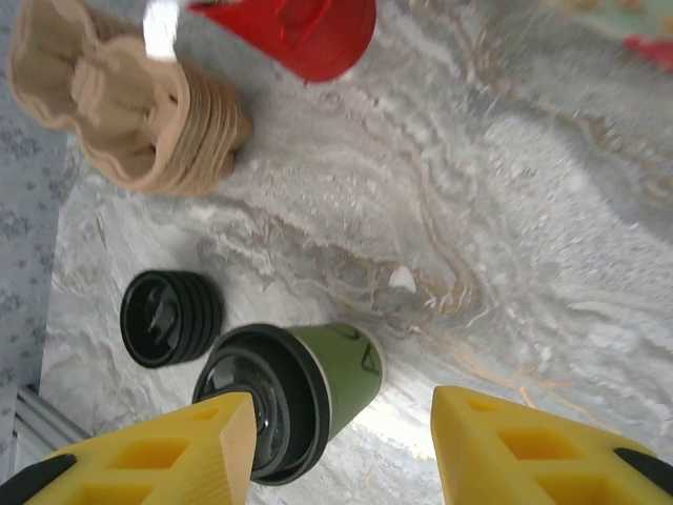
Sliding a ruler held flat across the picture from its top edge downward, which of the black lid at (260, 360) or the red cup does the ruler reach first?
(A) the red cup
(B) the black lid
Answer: A
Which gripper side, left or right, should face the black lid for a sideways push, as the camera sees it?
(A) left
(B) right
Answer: A
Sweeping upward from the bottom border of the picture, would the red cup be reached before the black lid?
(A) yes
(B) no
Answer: B
